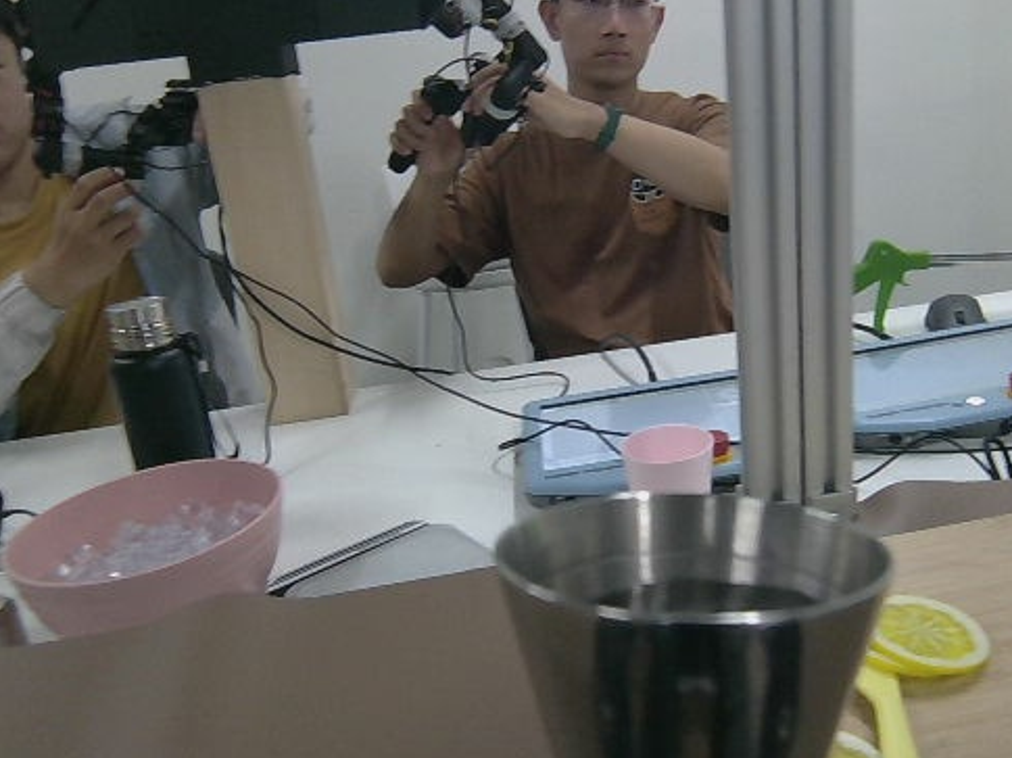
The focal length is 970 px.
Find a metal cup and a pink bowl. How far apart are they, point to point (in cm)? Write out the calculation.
Metal cup: at (693, 629), depth: about 16.8 cm
Pink bowl: at (234, 562), depth: about 69.2 cm
Offset across the image: about 29.2 cm
Depth offset = 69.2 - 16.8 = 52.4 cm
Distance = sqrt(offset across the image^2 + depth offset^2) = sqrt(29.2^2 + 52.4^2) = 60.0 cm
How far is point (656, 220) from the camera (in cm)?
153.2
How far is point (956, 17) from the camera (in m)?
2.49
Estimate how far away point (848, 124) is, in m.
0.51
